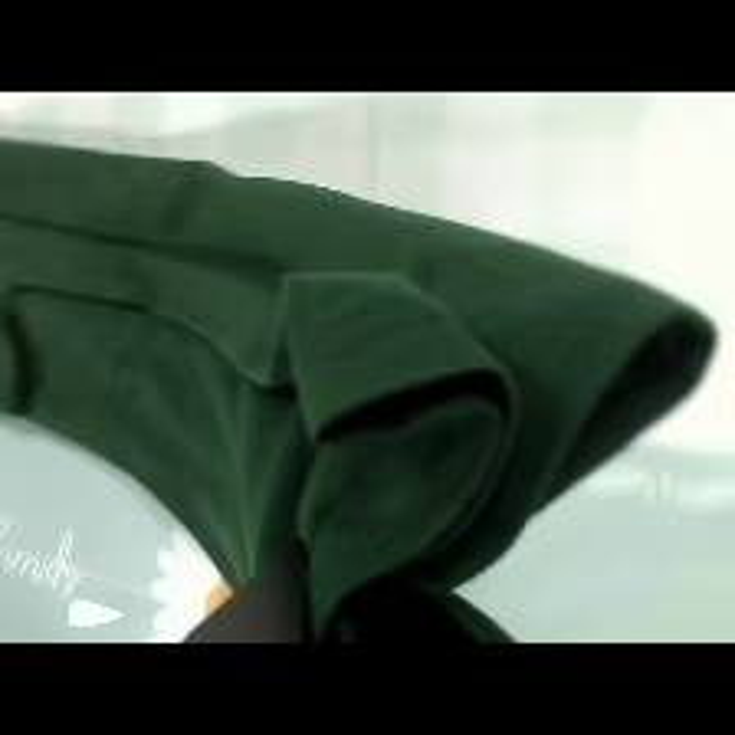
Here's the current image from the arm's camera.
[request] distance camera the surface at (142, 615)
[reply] 477 millimeters.
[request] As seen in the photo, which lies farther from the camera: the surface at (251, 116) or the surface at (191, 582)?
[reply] The surface at (191, 582).
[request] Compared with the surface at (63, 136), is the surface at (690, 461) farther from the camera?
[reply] No.
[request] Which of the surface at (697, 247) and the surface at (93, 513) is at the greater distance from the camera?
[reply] The surface at (93, 513).
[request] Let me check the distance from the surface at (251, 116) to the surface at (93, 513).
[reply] 266 millimeters.
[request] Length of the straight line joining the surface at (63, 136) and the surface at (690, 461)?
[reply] 371 millimeters.
